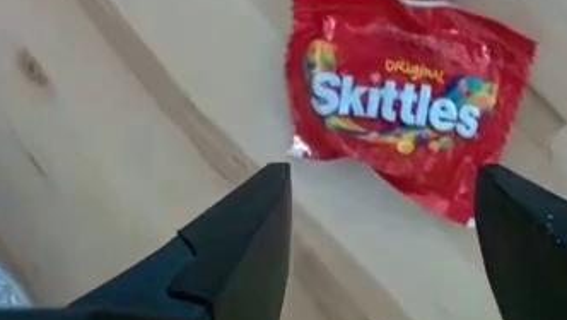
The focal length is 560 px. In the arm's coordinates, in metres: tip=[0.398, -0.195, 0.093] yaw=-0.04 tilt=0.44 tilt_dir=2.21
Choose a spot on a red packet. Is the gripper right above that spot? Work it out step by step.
Red packet: at (407, 71)
Spot straight below the gripper: (444, 152)
Offset right in the image ~ -0.012 m
Offset up in the image ~ 0.027 m
Image right, in the arm's axes = (cos(yaw), sin(yaw)) = (cos(-0.04), sin(-0.04)) = (0.999, -0.040)
Image up, in the arm's axes = (-sin(yaw), cos(yaw)) = (0.040, 0.999)
Move = offset right * image right + offset up * image up = -0.012 * (0.999, -0.040) + 0.027 * (0.040, 0.999) = (-0.011, 0.027) m
Target = tip + move = (0.398, -0.195) + (-0.011, 0.027) = (0.387, -0.168) m
Distance to move = sqrt((-0.011)**2 + 0.027**2) = 0.029 m
Lined up (within 0.02 m)? 0.029 >= 0.02, so no
